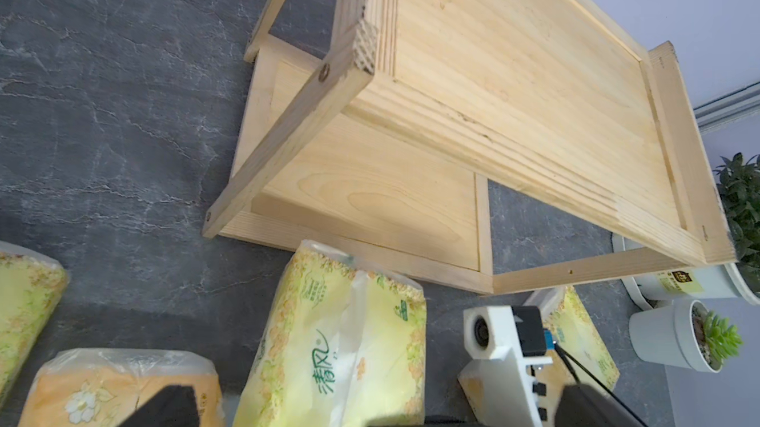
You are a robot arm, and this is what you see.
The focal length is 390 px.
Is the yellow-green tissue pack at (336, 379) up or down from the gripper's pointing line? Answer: down
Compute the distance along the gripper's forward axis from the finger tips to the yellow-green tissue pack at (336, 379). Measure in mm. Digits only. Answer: 77
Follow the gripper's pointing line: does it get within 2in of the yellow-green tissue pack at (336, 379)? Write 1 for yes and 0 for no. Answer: 0
